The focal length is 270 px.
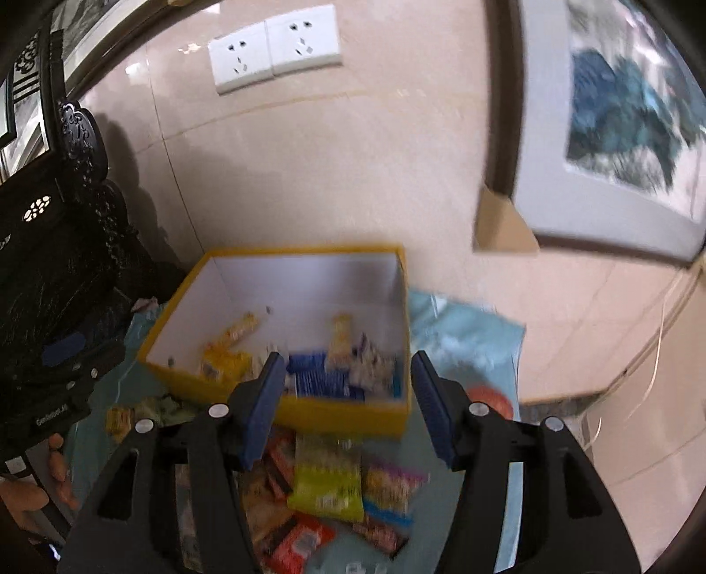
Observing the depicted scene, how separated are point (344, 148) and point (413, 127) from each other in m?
0.090

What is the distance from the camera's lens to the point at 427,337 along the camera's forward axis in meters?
0.387

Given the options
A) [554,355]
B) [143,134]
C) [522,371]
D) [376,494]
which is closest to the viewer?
[376,494]

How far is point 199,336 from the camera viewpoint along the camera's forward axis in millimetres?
379

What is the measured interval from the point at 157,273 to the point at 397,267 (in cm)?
41.8

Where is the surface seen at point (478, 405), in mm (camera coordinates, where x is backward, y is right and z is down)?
(-73, 40, 36)

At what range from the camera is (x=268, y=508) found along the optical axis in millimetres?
196

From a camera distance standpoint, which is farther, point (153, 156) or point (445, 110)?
point (153, 156)

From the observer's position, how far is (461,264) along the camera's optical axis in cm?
40.1

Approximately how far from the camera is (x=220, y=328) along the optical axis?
1.410 ft

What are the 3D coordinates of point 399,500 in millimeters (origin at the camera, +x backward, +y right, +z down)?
(-214, 51, 216)

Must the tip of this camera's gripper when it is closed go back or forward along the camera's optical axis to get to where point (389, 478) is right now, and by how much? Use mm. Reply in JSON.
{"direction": "forward", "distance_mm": 105}

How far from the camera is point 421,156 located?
0.300 metres

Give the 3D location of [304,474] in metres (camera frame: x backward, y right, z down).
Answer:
(-0.231, -0.047, 0.191)

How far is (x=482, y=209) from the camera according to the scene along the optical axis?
0.317 metres

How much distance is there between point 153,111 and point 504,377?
66.5 centimetres

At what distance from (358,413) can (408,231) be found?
26.0 centimetres

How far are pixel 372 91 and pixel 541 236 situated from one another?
28.7 cm

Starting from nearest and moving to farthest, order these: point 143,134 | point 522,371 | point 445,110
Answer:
point 445,110 → point 143,134 → point 522,371

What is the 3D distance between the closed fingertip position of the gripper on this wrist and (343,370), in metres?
0.209

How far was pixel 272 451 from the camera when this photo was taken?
263 millimetres

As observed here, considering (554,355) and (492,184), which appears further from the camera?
(554,355)

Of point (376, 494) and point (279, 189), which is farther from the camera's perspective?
point (279, 189)

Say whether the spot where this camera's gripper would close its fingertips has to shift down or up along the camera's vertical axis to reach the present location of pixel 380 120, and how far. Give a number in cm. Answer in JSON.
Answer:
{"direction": "up", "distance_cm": 23.7}

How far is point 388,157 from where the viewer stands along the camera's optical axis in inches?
12.17

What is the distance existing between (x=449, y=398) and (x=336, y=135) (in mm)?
318

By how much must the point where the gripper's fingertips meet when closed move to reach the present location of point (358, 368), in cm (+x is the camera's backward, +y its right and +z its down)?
(-19.9, 0.9, 6.2)
